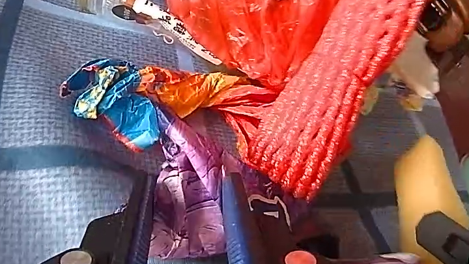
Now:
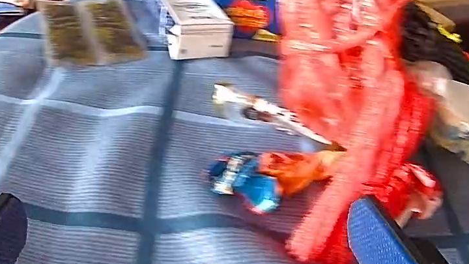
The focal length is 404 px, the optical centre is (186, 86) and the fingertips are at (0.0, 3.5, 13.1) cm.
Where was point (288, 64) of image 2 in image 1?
out of view
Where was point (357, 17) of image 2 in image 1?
out of view
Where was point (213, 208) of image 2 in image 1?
[71, 138]
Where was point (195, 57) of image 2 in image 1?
out of view
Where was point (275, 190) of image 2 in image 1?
[156, 118]
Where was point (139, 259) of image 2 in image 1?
out of view
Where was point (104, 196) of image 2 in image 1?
out of view
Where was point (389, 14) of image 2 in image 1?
out of view
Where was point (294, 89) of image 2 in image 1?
out of view
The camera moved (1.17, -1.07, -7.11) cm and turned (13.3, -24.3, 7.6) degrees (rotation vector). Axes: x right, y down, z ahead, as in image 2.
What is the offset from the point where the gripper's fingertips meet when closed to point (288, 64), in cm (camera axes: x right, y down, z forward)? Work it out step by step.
In image 1: out of view, so can't triangulate
Depth by eye: about 24.9 cm
Right of the camera = (x - centre x) * depth / focal length = (288 - 186) * 24.9 / 404 = 6.3 cm
Down from the camera = (y - centre y) * depth / focal length = (64 - 86) * 24.9 / 404 = -1.4 cm
From the fingertips = (right, down, depth) - fingertips = (6.3, -1.4, 24.9) - (0.0, 3.5, 13.1) = (6.3, -4.9, 11.8) cm
Would closing now pinch that exact spot? no
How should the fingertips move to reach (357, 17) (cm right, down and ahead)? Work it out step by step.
In image 1: out of view, so can't triangulate
Depth by eye: about 21.0 cm
Right of the camera: about 9.6 cm
Down from the camera: about -3.9 cm
From the fingertips = (right, down, depth) - fingertips = (9.6, -3.9, 21.0) - (0.0, 3.5, 13.1) = (9.6, -7.4, 7.9) cm
Would closing now pinch that exact spot? no
